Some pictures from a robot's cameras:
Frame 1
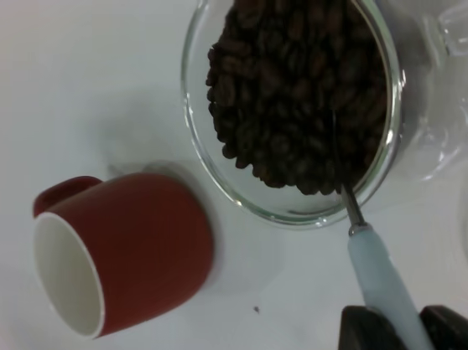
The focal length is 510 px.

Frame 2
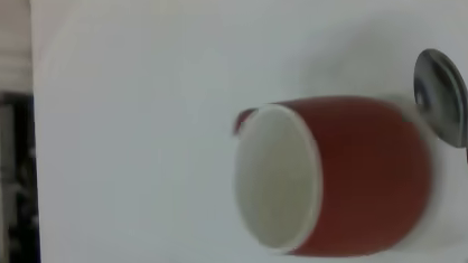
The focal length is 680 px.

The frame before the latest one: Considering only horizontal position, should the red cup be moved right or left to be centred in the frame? Right.
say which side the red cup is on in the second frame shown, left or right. Right.
